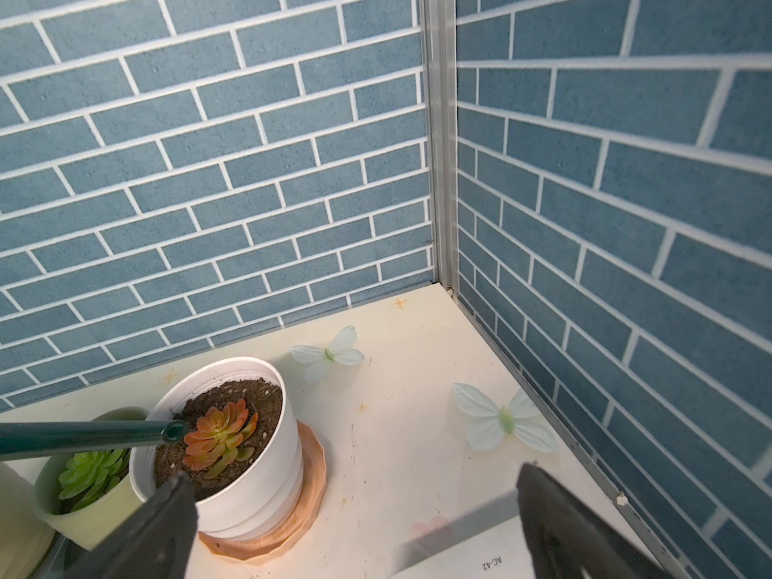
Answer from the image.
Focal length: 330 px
The gripper must shift which way to line up with the white pot at <246, 510>, left or right?
(A) left
(B) right
(A) left
distance left right from fingers to the succulent at <217, 438>?
(A) right 11.3 centimeters
(B) left 11.3 centimeters
(B) left 11.3 centimeters
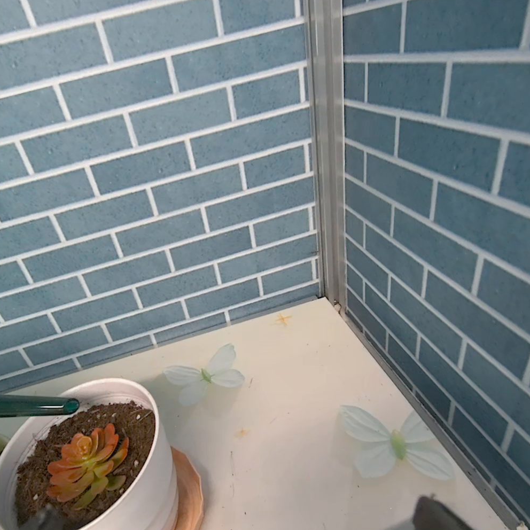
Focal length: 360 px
The gripper must shift which way to line up with the succulent at <84, 467>, left or right?
(A) left
(B) right
(A) left
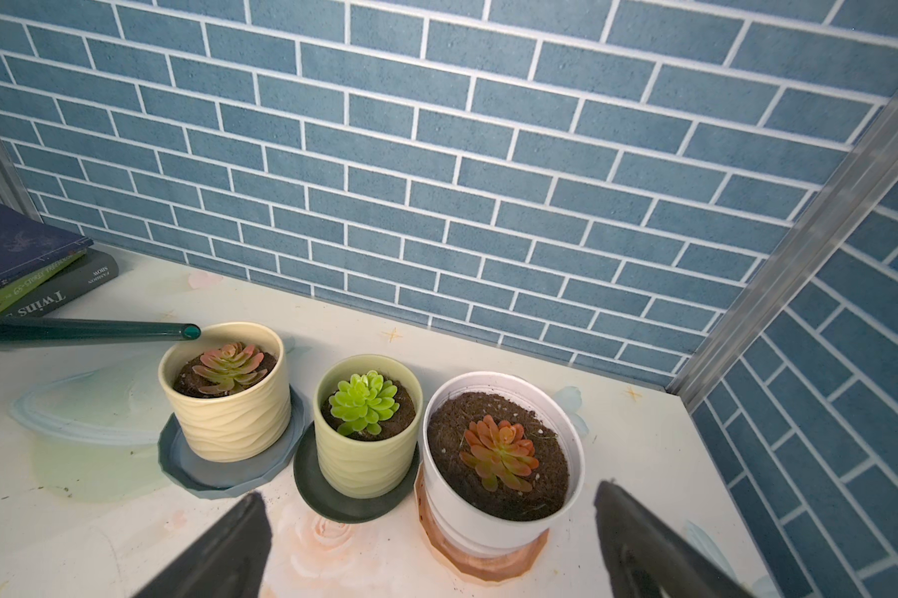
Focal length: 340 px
The gripper must shift which way to line up with the bright green succulent at <364, 405>, left or right?
(A) right
(B) left
(B) left
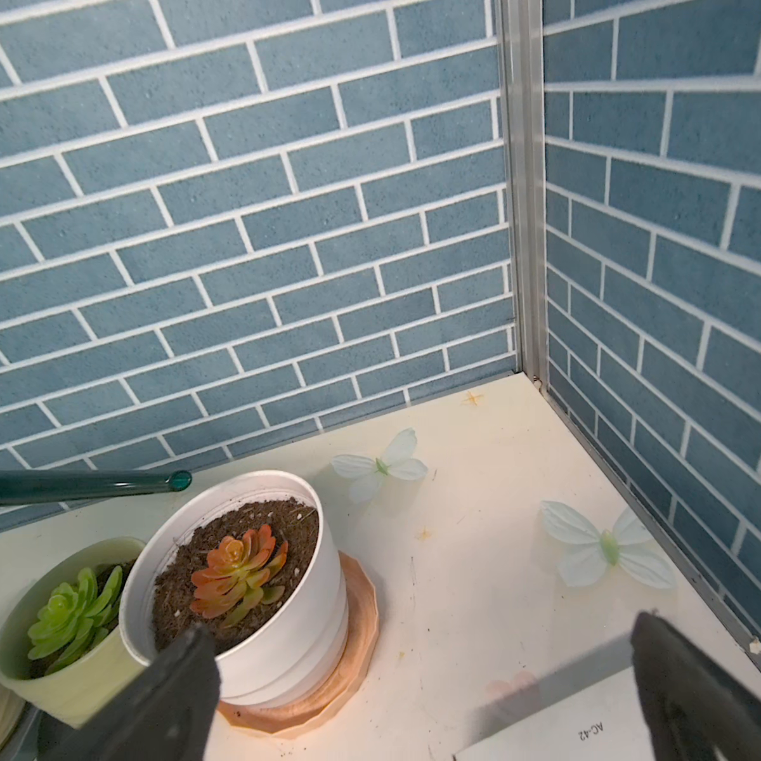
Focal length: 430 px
The gripper must shift which way to line up with the terracotta saucer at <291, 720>, left or right?
(A) left
(B) right
(A) left
